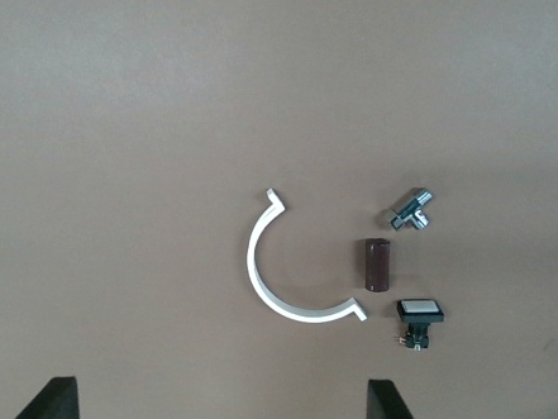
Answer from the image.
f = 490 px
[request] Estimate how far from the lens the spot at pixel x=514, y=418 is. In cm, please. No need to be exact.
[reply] approximately 67 centimetres
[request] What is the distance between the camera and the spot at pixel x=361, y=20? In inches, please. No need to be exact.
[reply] approximately 22 inches
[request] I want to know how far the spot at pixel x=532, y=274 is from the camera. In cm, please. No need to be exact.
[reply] approximately 63 centimetres
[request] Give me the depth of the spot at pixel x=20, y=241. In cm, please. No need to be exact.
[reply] approximately 62 centimetres
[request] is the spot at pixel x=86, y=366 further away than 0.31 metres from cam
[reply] yes
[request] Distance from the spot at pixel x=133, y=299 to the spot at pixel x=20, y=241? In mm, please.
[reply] approximately 164 millimetres
